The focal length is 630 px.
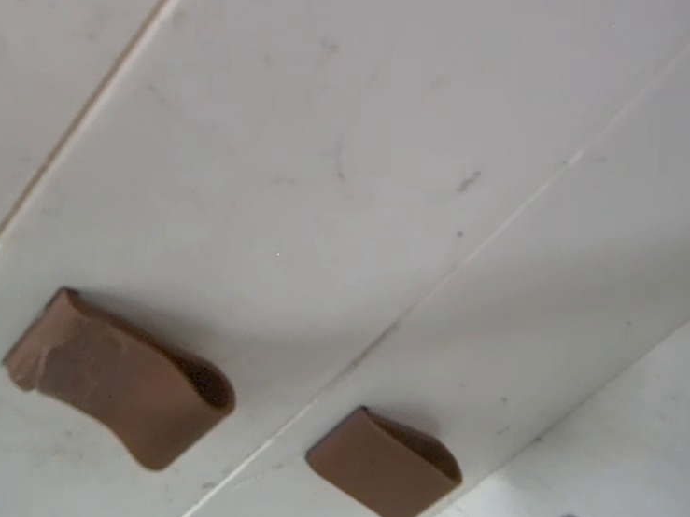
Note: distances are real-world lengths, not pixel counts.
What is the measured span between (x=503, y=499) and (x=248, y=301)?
0.381ft

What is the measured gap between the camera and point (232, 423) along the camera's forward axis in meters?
0.13

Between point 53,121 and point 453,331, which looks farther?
point 453,331

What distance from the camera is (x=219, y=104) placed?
0.253 ft

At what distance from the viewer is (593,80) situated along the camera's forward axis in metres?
0.10

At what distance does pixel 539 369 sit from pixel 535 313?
0.02m

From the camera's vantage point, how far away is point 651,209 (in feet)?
0.43

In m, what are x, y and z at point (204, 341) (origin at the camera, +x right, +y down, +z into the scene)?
(-0.025, 0.013, 0.107)

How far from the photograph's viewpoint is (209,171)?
0.275 feet

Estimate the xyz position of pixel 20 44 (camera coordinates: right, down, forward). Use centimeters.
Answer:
(-3.6, -2.2, 6.3)

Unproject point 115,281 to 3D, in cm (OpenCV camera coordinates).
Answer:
(-3.5, 0.3, 9.1)

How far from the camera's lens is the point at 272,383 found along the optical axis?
0.12m

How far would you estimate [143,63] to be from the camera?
0.228ft

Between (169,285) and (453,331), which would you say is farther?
(453,331)

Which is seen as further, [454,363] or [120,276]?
[454,363]

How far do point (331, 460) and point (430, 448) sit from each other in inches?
0.97

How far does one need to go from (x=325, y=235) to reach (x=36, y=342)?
4.7 centimetres

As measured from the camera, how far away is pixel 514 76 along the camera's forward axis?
3.63 inches

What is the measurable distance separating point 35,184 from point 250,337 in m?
0.05

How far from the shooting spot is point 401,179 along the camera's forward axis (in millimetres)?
98

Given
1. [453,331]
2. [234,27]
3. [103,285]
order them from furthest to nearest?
[453,331] → [103,285] → [234,27]

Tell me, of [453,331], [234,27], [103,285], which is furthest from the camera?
[453,331]

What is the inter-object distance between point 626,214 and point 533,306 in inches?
0.97
